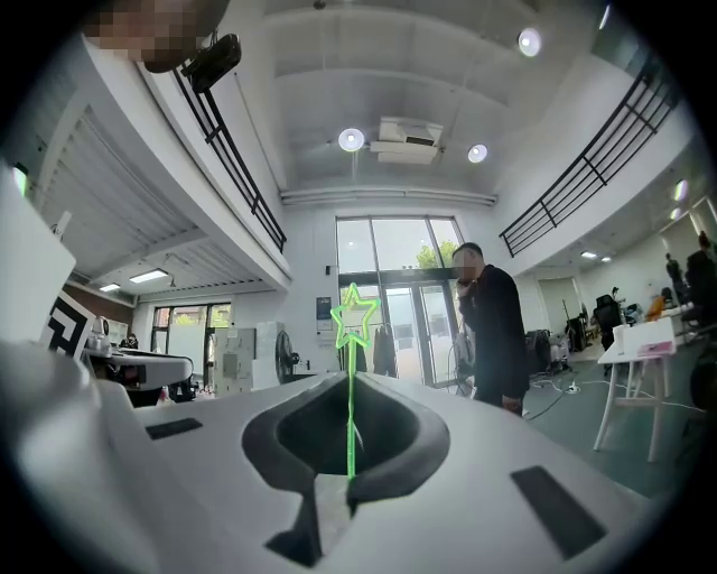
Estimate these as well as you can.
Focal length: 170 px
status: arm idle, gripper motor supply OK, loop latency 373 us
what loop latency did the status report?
373 us
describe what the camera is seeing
A fisheye view of a bright two-level workspace with a green star-topped stick up front, a person in dark clothes standing by the glass doors, and tables and equipment around the room.
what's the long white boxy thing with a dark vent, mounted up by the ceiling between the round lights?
It looks like an air conditioning unit.
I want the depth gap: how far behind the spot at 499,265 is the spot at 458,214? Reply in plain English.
Depth difference is 0.54 meters.
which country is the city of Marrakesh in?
Marrakesh is in Morocco.
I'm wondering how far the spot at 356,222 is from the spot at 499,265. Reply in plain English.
Best guess: 3.90 meters.
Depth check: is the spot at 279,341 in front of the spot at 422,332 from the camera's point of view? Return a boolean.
True
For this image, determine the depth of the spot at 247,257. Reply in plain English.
It's about 2.02 meters away.
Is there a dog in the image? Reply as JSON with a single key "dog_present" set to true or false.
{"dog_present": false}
